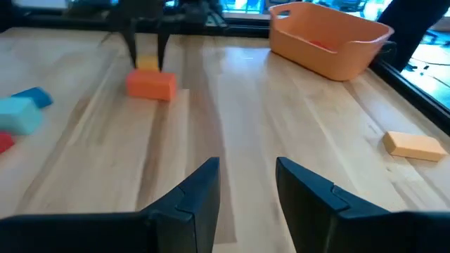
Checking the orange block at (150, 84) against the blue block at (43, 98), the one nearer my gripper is the orange block.
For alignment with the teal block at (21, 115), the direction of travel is left.
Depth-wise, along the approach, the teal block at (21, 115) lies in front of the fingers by 13.3 cm.
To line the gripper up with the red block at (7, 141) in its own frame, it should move 24.2 cm left and 4.1 cm down.
